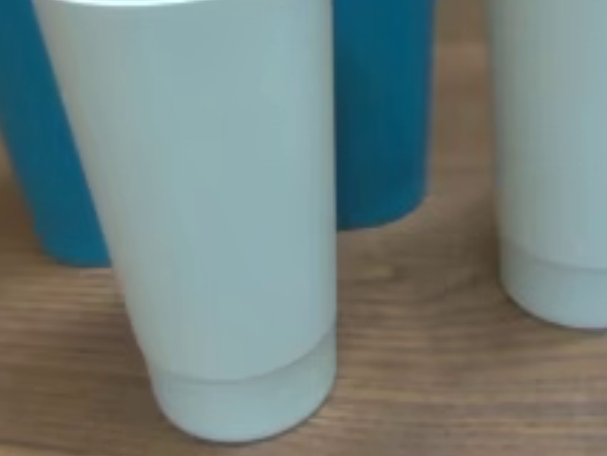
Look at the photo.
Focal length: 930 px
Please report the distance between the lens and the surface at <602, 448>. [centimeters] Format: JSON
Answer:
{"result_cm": 31.4}
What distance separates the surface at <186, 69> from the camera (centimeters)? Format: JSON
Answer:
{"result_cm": 24.5}
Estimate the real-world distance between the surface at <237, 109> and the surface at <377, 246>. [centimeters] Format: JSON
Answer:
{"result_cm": 18.3}
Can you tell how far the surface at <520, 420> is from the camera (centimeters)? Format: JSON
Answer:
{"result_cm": 32.9}
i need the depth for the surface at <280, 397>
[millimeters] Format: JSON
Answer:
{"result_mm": 326}
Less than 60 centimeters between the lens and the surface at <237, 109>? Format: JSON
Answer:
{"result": true}
